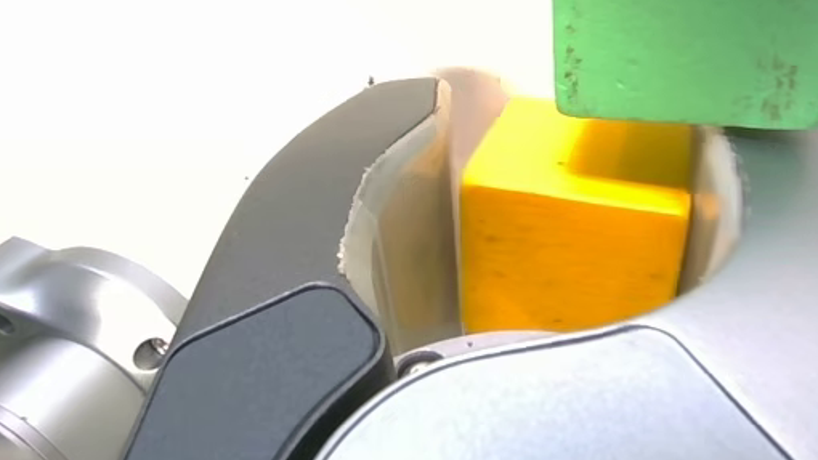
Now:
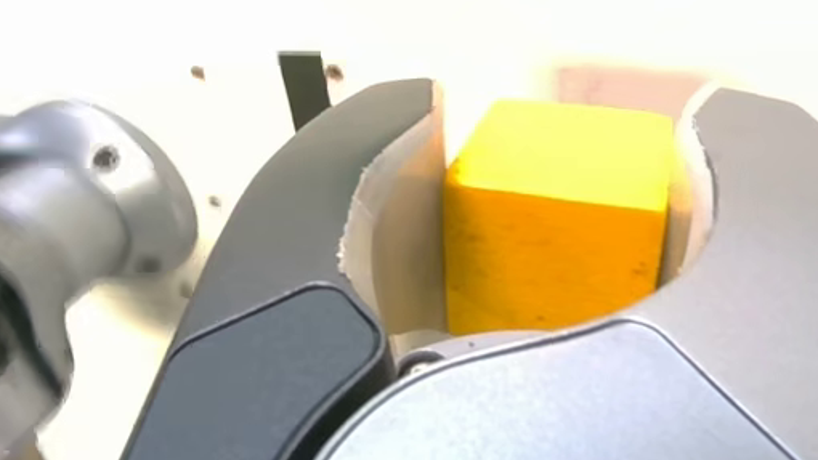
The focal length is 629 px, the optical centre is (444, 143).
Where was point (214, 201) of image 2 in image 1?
hidden
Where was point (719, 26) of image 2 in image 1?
out of view
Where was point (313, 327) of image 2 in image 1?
on the gripper
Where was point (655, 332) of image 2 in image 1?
on the gripper
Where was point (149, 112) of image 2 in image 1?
hidden
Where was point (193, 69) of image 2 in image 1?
hidden
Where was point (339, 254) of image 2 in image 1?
on the gripper
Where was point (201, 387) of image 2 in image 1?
on the gripper
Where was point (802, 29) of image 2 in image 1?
out of view
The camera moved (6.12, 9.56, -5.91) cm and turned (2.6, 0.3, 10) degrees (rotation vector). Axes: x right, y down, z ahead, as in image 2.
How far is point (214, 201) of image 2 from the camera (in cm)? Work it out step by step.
Same point in image 1: hidden, so can't triangulate
Depth ≈ 29.7 cm
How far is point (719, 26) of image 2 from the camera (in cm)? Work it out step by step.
Same point in image 1: out of view, so can't triangulate
Depth ≈ 20.0 cm
